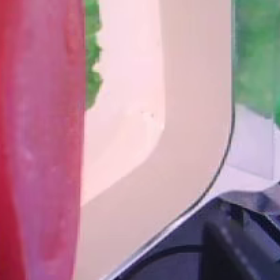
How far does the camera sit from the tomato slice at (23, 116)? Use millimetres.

103

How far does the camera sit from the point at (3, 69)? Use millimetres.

97

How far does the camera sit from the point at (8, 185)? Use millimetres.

100

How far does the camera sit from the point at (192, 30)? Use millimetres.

244

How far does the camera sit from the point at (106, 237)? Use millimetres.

234

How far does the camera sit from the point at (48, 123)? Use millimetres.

118

